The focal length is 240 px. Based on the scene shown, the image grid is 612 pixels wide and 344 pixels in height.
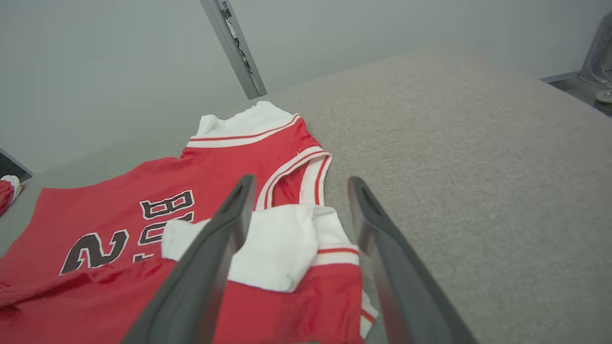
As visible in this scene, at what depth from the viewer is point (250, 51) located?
25.05 inches

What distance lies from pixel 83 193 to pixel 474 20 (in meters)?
0.902

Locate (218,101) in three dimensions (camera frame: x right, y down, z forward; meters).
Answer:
(-0.265, -0.209, 0.722)

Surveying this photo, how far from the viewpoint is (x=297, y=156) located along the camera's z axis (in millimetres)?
234

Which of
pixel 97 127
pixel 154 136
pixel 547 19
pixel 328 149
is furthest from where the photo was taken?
pixel 97 127

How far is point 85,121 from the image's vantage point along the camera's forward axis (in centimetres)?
75.5

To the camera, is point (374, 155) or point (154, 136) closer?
point (374, 155)

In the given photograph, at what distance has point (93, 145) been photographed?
81.9 centimetres

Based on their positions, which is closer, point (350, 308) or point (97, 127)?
point (350, 308)

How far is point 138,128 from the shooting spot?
77.8cm

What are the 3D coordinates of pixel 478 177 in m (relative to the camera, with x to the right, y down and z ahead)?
(0.134, 0.006, 0.178)

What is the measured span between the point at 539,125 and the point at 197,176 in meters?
0.340

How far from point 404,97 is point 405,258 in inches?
10.12

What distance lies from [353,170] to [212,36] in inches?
23.49

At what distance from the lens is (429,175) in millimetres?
190

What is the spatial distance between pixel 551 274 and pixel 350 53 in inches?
25.24

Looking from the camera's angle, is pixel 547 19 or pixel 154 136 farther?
pixel 547 19

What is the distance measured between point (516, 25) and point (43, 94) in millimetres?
1384

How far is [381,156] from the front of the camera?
218 millimetres

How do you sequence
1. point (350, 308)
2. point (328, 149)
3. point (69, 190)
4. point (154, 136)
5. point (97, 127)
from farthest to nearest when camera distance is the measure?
point (97, 127) → point (154, 136) → point (69, 190) → point (328, 149) → point (350, 308)

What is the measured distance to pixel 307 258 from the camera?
0.146 meters

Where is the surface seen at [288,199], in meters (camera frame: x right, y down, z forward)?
(-0.014, 0.027, 0.203)

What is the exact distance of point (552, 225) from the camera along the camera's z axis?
14.0 centimetres
